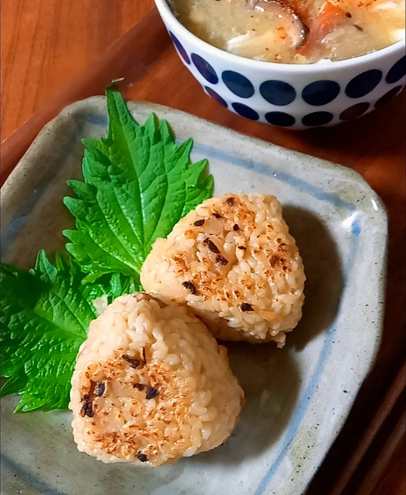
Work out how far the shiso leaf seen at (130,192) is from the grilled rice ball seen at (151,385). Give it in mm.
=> 95mm
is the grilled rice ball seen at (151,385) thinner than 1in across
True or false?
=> false
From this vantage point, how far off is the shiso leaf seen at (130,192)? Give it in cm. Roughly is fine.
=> 40cm
